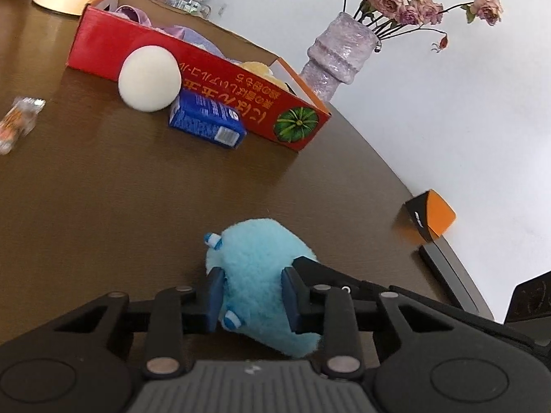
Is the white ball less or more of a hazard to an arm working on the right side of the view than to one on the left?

Less

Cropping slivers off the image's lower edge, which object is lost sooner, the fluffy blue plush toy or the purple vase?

The fluffy blue plush toy

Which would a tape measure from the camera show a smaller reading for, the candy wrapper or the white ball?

The candy wrapper

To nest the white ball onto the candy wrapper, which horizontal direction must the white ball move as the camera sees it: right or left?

Left

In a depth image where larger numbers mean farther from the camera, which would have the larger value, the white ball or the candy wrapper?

The white ball

